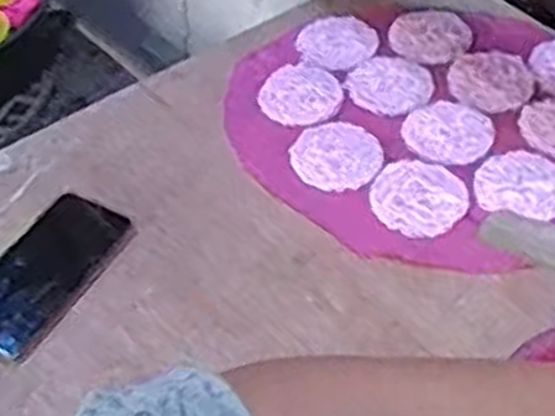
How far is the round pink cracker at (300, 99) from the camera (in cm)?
91.0
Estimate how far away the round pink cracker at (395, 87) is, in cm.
92.0
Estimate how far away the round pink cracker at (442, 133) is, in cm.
85.7
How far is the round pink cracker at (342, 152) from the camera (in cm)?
84.9
